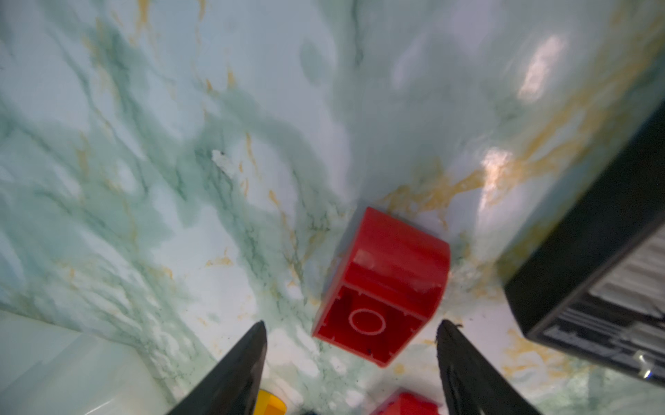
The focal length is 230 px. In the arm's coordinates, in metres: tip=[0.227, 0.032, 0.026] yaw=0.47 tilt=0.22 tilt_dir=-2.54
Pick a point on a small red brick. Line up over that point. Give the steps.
Small red brick: at (392, 265)
Going straight down, the gripper lands at: (347, 334)
Gap right in the image: about 0.015 m
Gap up in the image: about 0.038 m
Image right, in the arm's axes = (cos(yaw), sin(yaw)) = (cos(0.47), sin(0.47)) = (0.892, 0.453)
Image up, in the arm's axes = (-sin(yaw), cos(yaw)) = (-0.453, 0.892)
Move = gap right * image right + gap up * image up = 0.015 * (0.892, 0.453) + 0.038 * (-0.453, 0.892) = (-0.004, 0.041) m
New position = tip + move = (0.227, 0.032) + (-0.004, 0.041) = (0.223, 0.073) m
Length of the move = sqrt((-0.004)^2 + 0.041^2) = 0.041 m
Lined up before the move (within 0.02 m)? 0.041 >= 0.02, so no
